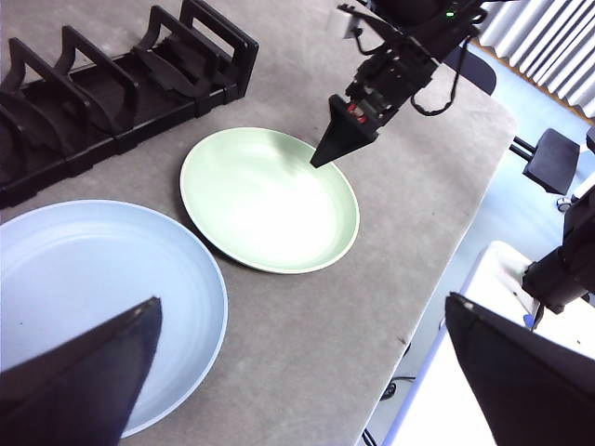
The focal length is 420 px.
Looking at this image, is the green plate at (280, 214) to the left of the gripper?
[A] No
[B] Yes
[B]

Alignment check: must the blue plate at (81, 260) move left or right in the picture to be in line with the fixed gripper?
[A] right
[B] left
[A]

